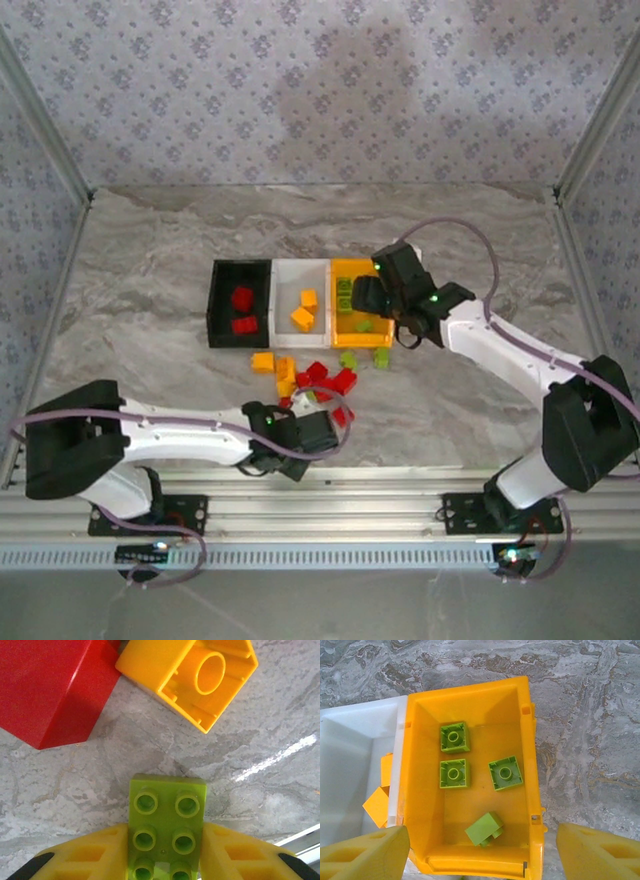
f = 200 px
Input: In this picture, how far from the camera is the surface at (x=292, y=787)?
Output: 3.4 inches
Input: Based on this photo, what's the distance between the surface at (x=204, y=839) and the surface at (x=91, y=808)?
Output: 2.1 inches
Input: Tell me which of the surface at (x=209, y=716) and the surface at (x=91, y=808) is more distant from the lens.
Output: The surface at (x=91, y=808)
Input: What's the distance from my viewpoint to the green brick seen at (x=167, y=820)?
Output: 3.2 inches
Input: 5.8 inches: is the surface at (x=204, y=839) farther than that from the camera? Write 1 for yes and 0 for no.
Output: 0
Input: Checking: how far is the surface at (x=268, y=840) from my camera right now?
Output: 3.6 inches
